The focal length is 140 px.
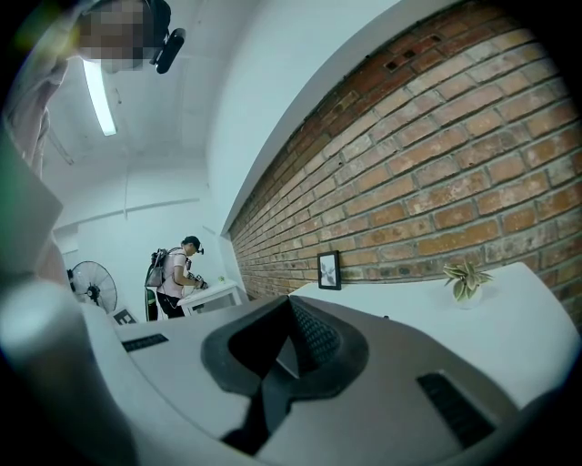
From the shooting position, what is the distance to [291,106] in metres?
0.39

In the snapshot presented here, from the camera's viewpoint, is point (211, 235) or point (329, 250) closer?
point (329, 250)

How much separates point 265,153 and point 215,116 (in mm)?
1516

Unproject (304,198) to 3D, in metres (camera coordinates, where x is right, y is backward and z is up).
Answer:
(0.057, -0.627, 0.148)

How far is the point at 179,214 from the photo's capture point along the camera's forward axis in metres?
1.80

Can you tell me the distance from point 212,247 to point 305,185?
1928mm

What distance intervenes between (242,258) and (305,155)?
150.5cm

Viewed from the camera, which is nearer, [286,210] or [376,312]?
[376,312]

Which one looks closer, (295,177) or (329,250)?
(329,250)

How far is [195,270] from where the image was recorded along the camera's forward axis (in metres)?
1.75

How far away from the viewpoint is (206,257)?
187.8cm

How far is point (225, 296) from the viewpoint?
1.83 metres

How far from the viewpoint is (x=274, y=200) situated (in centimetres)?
83.4

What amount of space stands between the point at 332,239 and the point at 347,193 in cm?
19.3

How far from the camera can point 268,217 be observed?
933 millimetres

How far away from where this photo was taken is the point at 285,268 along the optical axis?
2.855 feet

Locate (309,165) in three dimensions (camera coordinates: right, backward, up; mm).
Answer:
(77, -559, 284)

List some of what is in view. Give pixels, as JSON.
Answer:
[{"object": "person", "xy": [177, 278]}]
